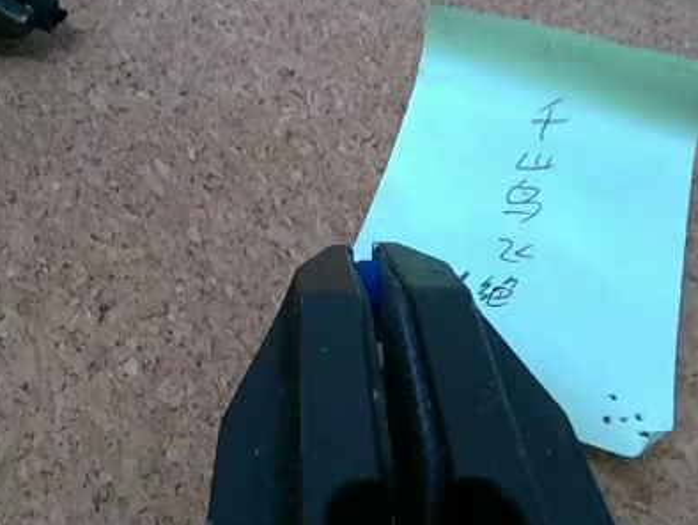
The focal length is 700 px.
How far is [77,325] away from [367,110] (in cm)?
7.2

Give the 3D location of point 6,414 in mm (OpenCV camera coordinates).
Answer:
(-54, 24, 106)

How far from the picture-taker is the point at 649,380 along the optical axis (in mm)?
122

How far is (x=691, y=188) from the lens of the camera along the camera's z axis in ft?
0.47

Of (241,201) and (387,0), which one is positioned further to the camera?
(387,0)

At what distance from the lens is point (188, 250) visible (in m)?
0.12

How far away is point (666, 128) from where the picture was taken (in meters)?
0.15

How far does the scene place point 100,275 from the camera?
4.69 inches

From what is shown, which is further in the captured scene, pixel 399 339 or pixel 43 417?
pixel 43 417

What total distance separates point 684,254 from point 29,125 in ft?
0.43

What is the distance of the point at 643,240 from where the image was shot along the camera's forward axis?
0.13m

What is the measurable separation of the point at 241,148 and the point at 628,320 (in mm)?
78

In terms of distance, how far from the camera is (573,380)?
12.0 cm

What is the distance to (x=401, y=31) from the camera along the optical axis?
157 mm

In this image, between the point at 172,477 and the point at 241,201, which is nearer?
the point at 172,477

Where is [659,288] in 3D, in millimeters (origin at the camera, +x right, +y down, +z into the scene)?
(56, 4, 130)
